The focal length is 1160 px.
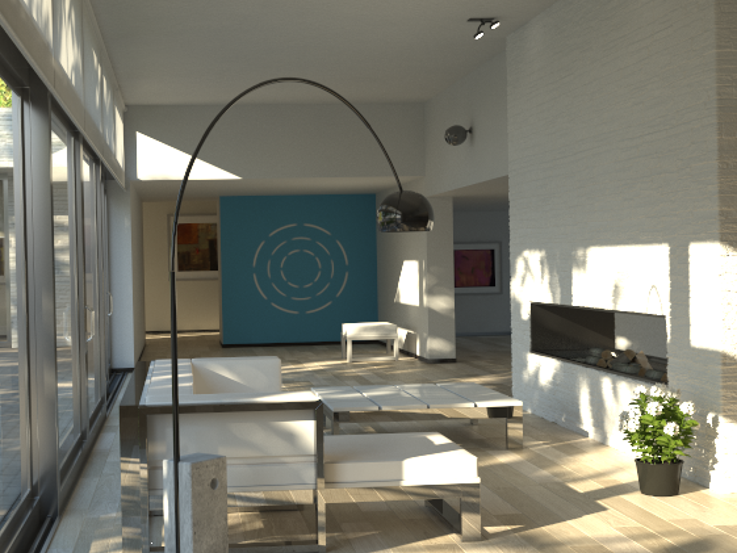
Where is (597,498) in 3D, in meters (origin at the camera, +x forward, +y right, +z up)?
(6.00, 1.15, -1.12)

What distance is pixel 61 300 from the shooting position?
6368 mm

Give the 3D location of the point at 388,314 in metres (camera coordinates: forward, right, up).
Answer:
(16.30, 0.27, -0.53)

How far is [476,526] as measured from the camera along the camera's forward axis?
16.7 ft

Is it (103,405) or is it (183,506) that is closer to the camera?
(183,506)

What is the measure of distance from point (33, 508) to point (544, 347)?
4.95m

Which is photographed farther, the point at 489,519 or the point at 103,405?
the point at 103,405

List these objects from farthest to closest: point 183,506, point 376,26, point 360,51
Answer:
1. point 360,51
2. point 376,26
3. point 183,506

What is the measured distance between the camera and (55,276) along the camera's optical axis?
6.12 m

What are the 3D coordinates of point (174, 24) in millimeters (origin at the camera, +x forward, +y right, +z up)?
(8751, -1474, 1912)

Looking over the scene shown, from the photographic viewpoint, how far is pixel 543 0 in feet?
27.6

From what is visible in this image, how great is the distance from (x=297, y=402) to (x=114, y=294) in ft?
28.4

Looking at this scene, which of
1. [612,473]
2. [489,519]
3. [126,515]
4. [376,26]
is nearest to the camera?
[126,515]

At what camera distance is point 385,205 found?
5630 millimetres

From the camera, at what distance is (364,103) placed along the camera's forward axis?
1354 cm

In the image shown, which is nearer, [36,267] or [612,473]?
[36,267]

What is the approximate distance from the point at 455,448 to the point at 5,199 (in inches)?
90.1

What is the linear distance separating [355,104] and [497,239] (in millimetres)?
5597

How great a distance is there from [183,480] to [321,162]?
9343mm

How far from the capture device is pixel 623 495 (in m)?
6.06

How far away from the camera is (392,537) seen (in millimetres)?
5180

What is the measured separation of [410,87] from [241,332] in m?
5.70

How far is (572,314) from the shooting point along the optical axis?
9328mm
